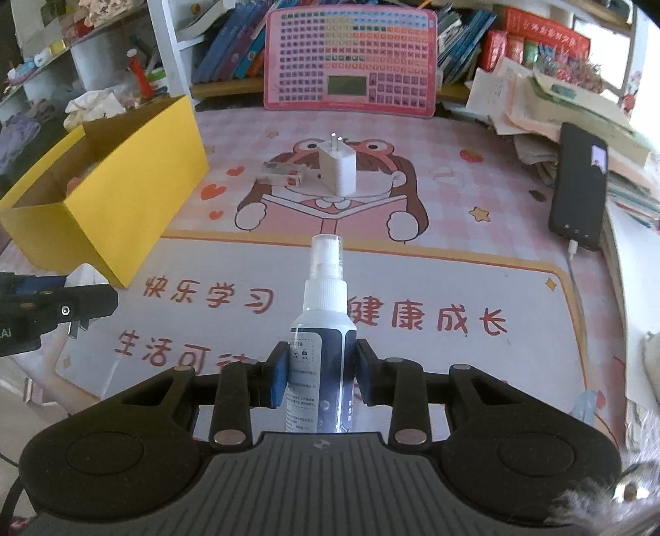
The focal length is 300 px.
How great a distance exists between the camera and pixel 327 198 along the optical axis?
335 millimetres

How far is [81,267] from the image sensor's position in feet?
0.493

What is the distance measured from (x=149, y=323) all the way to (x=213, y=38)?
25.30 inches

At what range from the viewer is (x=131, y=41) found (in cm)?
67.3

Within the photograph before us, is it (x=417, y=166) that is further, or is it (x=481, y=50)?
(x=481, y=50)

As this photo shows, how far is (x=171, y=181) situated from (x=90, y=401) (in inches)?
9.94

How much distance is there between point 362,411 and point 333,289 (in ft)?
0.350

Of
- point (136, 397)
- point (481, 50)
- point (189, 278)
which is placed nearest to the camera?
point (136, 397)

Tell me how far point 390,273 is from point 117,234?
258 mm

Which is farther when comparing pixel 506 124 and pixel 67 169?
pixel 67 169

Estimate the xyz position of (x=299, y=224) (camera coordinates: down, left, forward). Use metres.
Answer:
(-0.051, 0.019, 0.310)

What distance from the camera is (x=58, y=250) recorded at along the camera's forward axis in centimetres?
24.5

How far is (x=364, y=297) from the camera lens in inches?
9.86

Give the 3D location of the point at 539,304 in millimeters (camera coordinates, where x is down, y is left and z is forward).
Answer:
(27, -201, 229)

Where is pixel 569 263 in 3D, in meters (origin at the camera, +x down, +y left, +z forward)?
(-0.013, -0.272, 0.253)

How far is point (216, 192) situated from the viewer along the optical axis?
1.180ft

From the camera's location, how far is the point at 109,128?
351mm

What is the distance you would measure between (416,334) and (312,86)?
470mm

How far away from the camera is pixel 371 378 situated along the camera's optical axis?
0.312 ft

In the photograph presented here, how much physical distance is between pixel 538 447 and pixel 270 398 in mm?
78

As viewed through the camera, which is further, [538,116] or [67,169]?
[67,169]

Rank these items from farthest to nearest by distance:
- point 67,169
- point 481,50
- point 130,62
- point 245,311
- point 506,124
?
point 130,62, point 481,50, point 67,169, point 506,124, point 245,311

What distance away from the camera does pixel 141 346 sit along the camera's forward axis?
23.3cm
